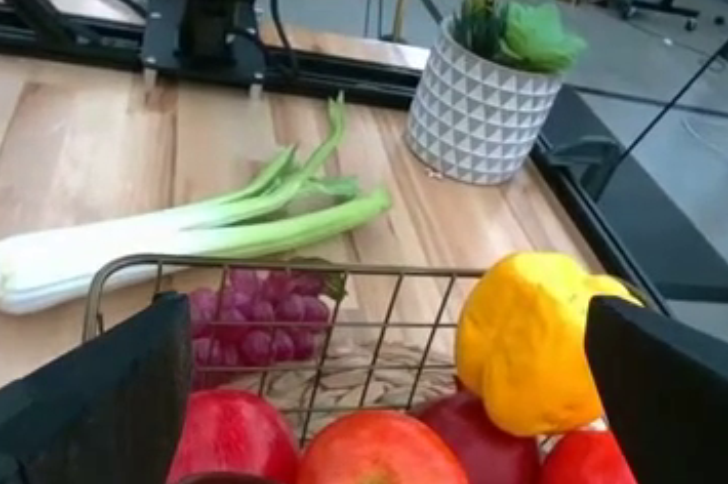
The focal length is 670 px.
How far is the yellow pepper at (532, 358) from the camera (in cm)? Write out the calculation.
Real span: about 8.7 cm
Opposite edges: (507, 432), (567, 257)
Span in the image = sqrt((567 - 507)^2 + (432 - 257)^2) = 185 px
Depth = focal length * real span / span in the image = 670 * 8.7 / 185 = 31.5 cm
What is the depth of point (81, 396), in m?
0.070
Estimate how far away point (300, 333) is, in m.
0.405
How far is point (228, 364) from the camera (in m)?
0.369
